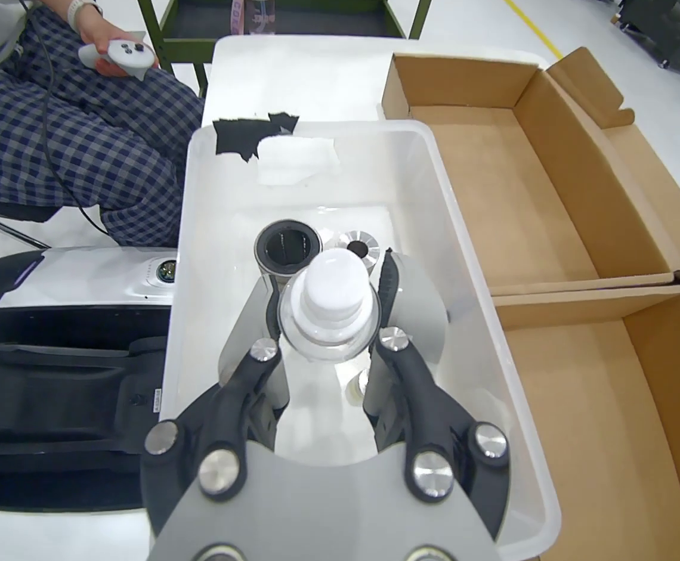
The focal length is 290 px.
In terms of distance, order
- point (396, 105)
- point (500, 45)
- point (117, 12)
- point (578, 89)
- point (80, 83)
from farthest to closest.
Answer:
point (500, 45)
point (117, 12)
point (80, 83)
point (578, 89)
point (396, 105)

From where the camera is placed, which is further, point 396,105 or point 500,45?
point 500,45

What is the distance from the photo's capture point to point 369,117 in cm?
38.3

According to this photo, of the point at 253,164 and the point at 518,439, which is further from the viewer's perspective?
the point at 253,164

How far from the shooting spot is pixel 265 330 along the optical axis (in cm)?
10.1

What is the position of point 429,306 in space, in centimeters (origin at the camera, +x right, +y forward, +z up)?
(3.2, 10.5, -1.0)

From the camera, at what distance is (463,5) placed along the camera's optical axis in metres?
2.046

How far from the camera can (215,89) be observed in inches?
15.23

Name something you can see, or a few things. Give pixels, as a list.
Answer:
- silver cylinder (357, 246)
- clear plastic bin (325, 129)
- black ring (287, 248)

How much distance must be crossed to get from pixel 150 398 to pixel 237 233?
41.7 centimetres

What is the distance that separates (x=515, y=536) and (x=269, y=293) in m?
0.176

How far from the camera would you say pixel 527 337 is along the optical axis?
0.271m

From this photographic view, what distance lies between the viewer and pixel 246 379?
7.9 centimetres

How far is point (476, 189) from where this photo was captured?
342 mm

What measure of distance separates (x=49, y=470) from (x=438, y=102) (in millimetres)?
852

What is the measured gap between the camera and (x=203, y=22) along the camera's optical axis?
30.18 inches

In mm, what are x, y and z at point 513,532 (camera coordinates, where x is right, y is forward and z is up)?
(91, 141, -133)

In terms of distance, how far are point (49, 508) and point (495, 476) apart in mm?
592
